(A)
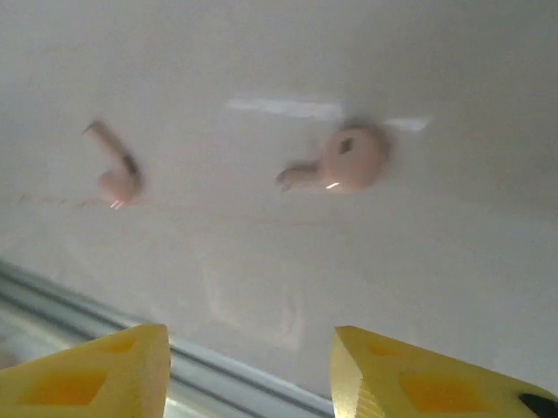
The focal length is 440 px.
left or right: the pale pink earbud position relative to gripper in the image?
Left.
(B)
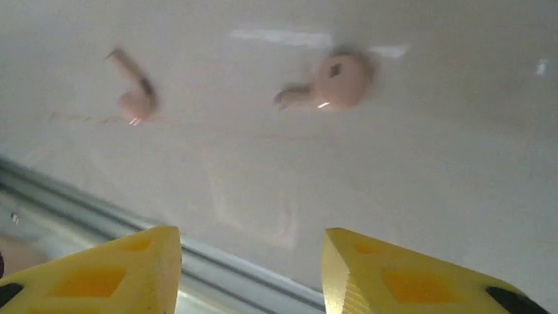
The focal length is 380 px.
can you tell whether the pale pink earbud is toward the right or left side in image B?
Left.
